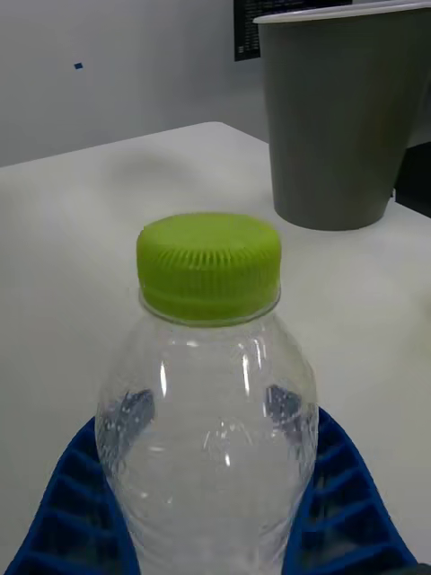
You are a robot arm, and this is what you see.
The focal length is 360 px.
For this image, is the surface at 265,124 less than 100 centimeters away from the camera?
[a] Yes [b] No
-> b
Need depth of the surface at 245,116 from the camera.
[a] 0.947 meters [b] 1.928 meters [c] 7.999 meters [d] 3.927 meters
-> b
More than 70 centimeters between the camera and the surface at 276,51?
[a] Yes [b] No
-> b
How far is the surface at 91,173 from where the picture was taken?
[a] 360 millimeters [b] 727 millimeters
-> b
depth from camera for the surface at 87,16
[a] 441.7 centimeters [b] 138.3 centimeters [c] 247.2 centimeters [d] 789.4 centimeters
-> b
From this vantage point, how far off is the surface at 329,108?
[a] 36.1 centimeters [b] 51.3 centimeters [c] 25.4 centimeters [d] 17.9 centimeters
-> a
